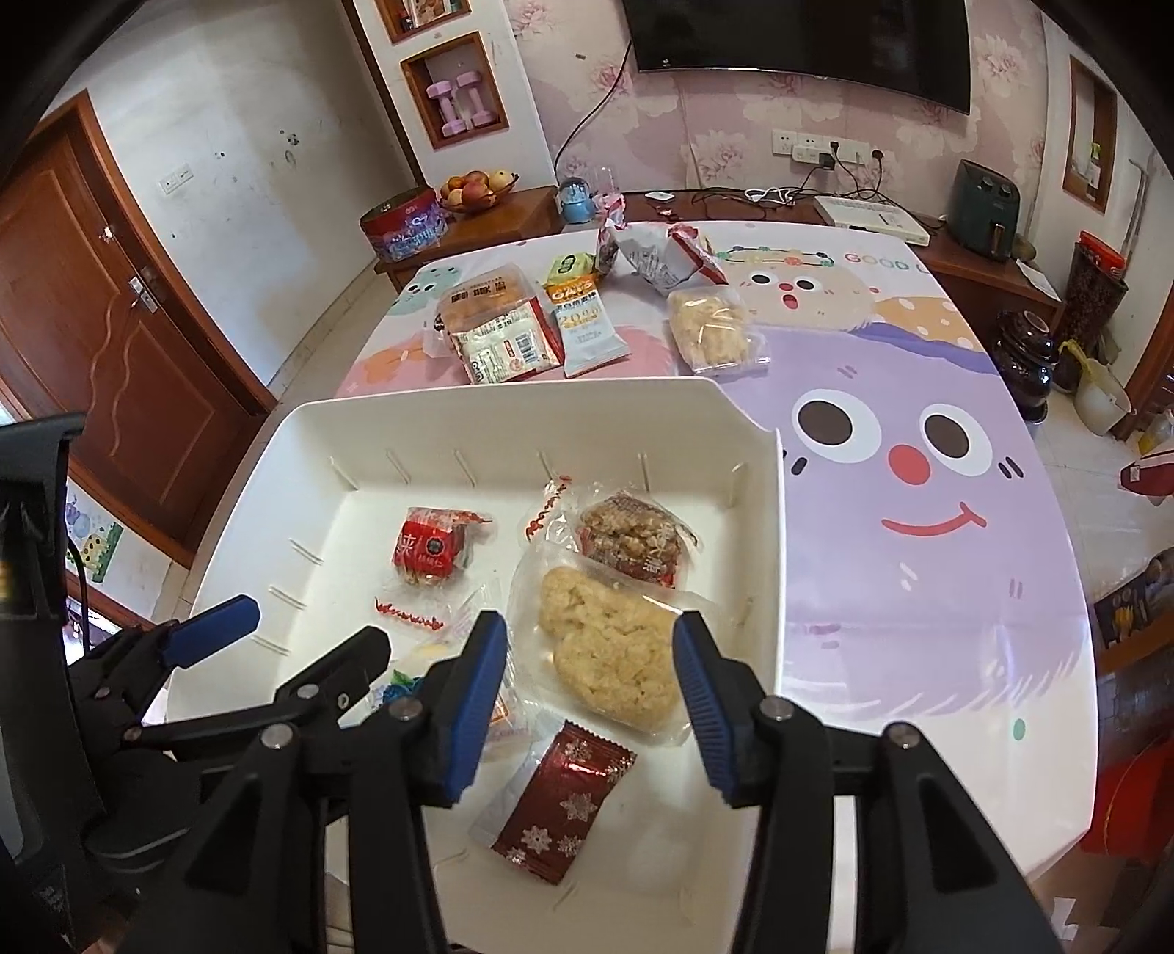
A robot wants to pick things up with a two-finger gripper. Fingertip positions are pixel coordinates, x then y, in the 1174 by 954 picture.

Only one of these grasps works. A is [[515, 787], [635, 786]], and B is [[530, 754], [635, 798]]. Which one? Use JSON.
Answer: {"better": "B", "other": "slips"}

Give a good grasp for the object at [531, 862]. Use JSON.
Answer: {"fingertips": [[514, 777], [614, 834]]}

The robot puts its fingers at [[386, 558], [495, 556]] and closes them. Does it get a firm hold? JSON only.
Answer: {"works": true}

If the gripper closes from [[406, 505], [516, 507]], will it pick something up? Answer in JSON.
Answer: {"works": false, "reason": "slips"}

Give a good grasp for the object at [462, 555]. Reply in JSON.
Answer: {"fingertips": [[426, 600], [458, 506]]}

